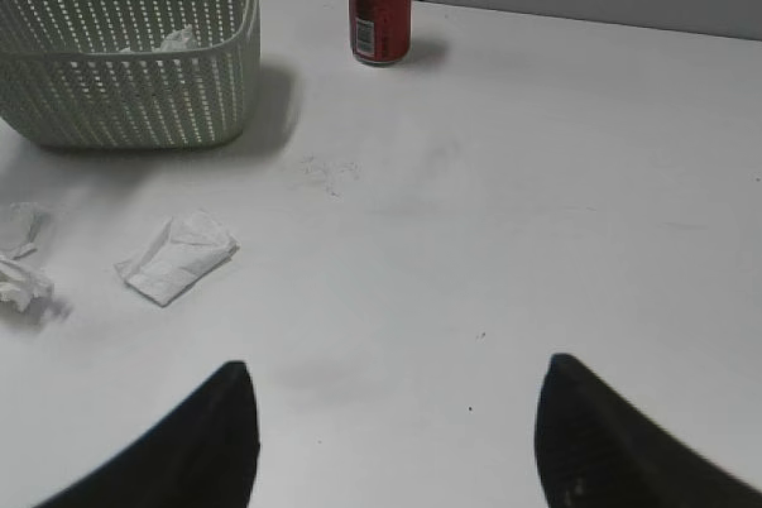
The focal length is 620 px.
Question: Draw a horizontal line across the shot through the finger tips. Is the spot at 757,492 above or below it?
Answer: Below.

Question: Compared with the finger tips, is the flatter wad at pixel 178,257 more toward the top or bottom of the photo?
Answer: Top.

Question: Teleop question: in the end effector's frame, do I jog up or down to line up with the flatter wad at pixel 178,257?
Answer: Down.

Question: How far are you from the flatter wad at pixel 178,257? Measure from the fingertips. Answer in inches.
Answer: 12.7 in.

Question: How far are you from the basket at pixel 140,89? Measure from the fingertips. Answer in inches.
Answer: 15.3 in.

